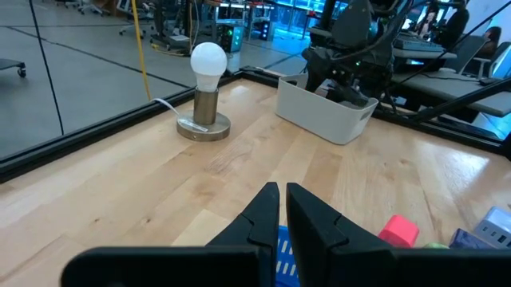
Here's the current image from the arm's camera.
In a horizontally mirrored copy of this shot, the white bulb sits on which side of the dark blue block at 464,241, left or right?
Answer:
Right
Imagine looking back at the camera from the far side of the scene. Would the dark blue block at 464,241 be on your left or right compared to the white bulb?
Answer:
Left
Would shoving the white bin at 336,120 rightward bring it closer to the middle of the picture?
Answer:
No
